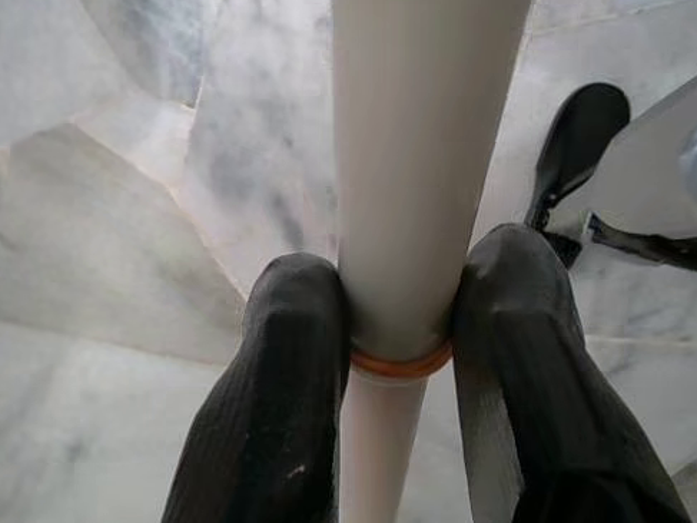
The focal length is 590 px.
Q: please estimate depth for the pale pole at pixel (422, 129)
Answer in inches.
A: 2.7
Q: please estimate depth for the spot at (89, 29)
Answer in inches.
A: 25.4
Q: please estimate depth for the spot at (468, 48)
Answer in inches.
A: 2.5
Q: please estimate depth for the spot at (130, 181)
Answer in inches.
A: 26.4
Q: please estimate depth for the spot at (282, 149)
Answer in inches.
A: 24.9
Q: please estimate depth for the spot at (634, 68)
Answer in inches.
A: 21.9
